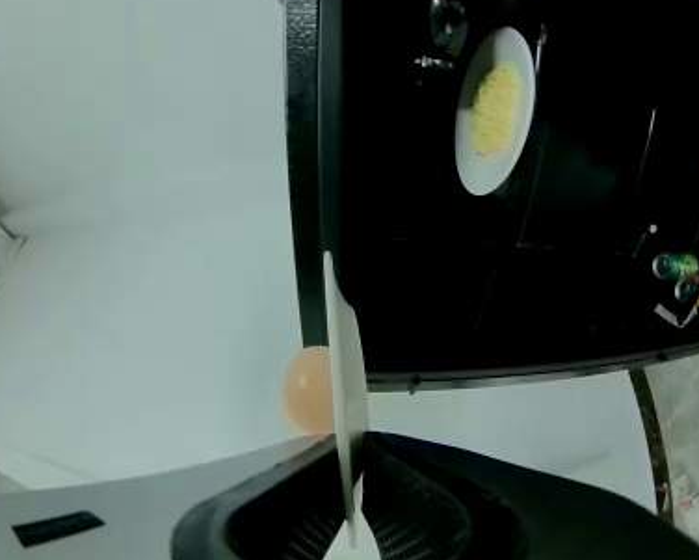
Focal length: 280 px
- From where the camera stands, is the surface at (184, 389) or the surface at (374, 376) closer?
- the surface at (374, 376)
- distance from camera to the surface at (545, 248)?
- 51.4 cm
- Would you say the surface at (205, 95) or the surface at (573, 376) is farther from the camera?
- the surface at (205, 95)
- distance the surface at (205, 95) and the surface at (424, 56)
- 76.6 cm
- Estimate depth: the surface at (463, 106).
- 26.8 cm
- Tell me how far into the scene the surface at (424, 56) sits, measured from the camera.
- 18.1 cm
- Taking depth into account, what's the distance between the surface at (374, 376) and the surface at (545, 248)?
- 48.6 cm
